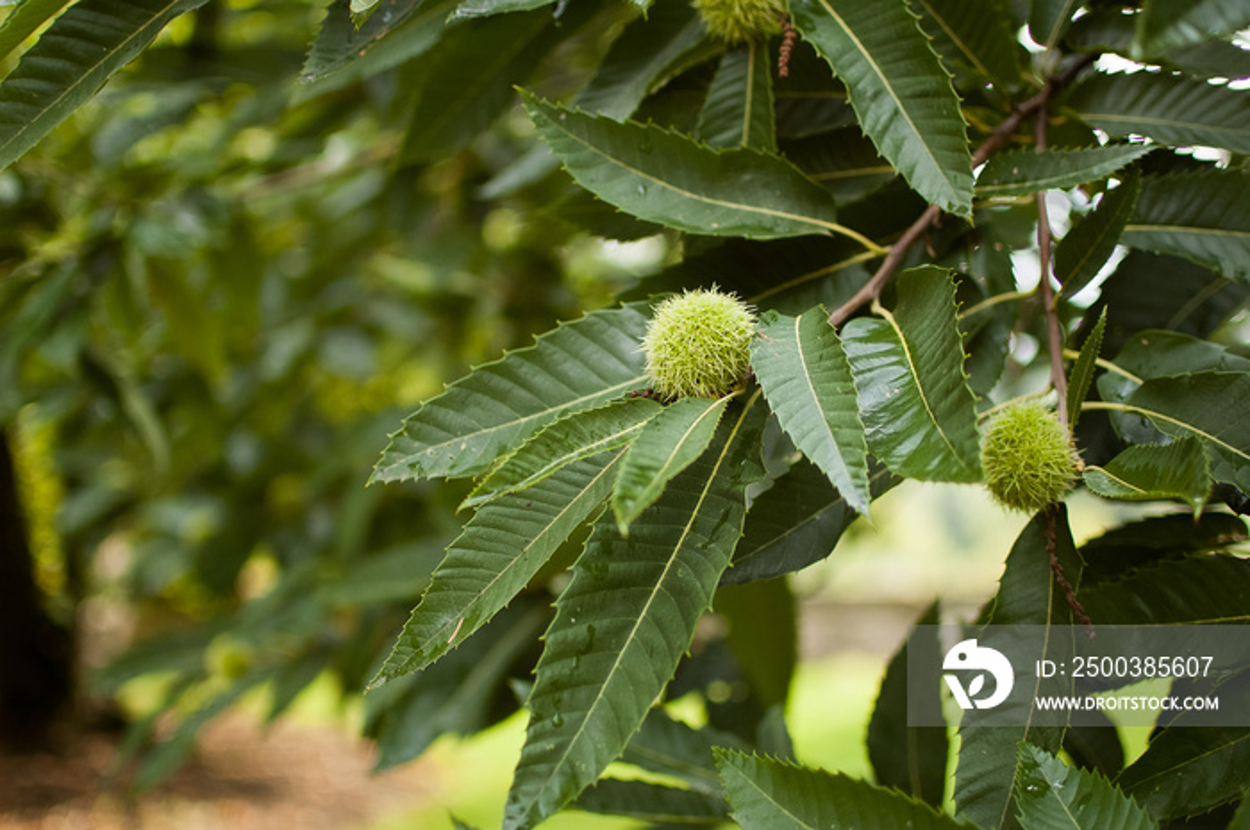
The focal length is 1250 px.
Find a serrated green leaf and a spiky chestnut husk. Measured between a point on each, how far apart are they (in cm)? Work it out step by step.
Serrated green leaf: pixel (683, 179), depth ≈ 57.1 cm
Spiky chestnut husk: pixel (699, 345), depth ≈ 51.1 cm
Offset across the image ≈ 7.9 cm
Depth offset = 57.1 − 51.1 = 6.0 cm
Distance = √(offset across the image² + depth offset²) = √(7.9² + 6.0²) = 9.9 cm
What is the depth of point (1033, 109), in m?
0.650
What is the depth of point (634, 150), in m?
0.564
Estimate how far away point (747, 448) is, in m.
0.508
